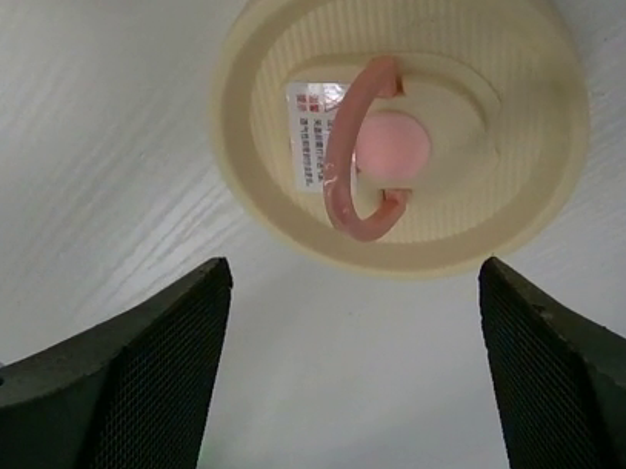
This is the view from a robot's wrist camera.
Moving straight along its axis, the tool tip reaches the level of the small sticker near 313,102 after 5 cm.
Laterally, the small sticker near 313,102 lies away from the gripper tips by 1 cm to the left.
The pink handle near 377,82 lies ahead of the gripper tips, along the gripper axis, by 5 cm.
